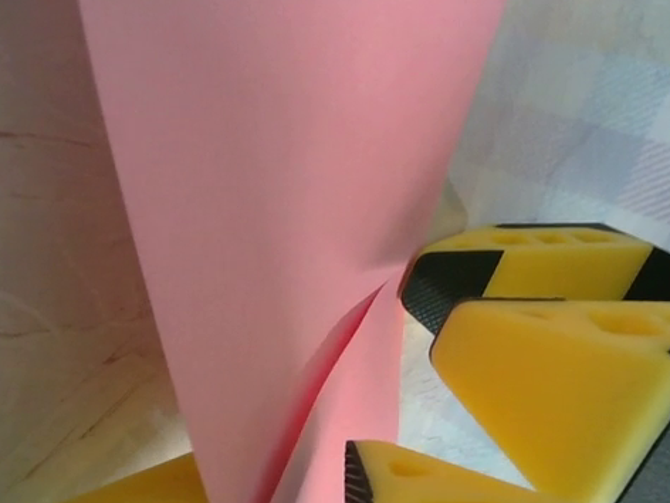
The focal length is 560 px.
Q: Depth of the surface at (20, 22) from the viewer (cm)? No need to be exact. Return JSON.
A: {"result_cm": 5}
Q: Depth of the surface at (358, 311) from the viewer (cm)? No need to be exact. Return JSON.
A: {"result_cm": 12}
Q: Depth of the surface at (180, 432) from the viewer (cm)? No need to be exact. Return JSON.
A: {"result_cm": 10}
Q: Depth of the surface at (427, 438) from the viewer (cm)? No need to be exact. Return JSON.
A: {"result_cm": 22}
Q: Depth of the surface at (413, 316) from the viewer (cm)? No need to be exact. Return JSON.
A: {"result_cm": 14}
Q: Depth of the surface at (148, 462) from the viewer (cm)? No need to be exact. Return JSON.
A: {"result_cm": 9}
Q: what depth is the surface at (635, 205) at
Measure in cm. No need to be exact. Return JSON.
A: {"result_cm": 37}
